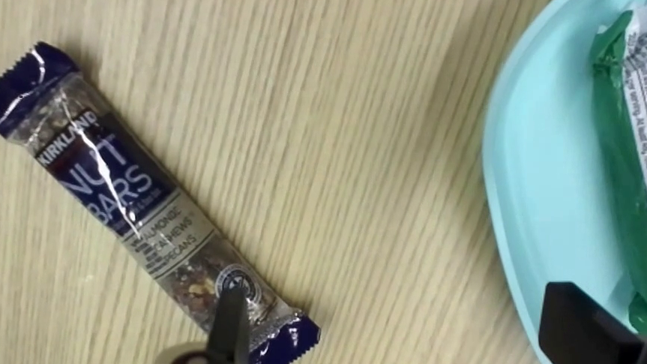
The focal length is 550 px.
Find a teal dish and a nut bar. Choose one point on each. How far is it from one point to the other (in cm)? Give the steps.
Teal dish: at (557, 207), depth ≈ 23.2 cm
Nut bar: at (145, 214), depth ≈ 21.7 cm
Gap in the image plane ≈ 17.0 cm
Depth gap = 23.2 - 21.7 = 1.5 cm
Total distance = √(gap in the image plane² + depth gap²) = √(17.0² + 1.5²) = 17.1 cm
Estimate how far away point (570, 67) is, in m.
0.21
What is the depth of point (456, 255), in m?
0.24
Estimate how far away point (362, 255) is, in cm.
24.5
